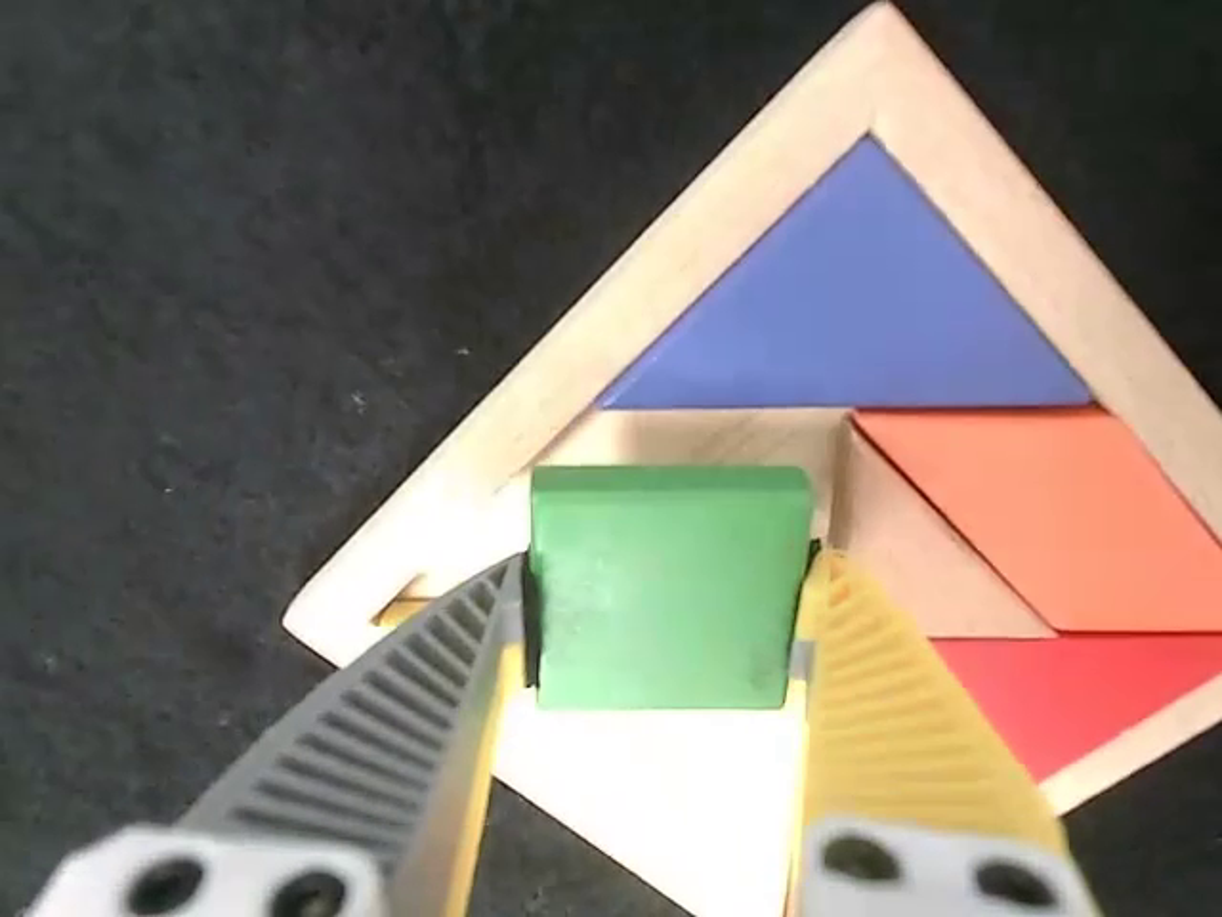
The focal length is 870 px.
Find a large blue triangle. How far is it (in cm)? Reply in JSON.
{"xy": [860, 287], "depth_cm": 11.2}
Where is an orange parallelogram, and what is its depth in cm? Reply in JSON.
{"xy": [1041, 516], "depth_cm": 12.7}
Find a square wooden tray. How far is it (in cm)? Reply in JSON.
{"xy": [724, 222], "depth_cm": 10.9}
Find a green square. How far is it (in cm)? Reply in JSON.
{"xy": [667, 581], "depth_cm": 11.1}
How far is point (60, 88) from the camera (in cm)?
10.9
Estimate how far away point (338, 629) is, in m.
0.14
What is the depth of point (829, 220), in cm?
10.9
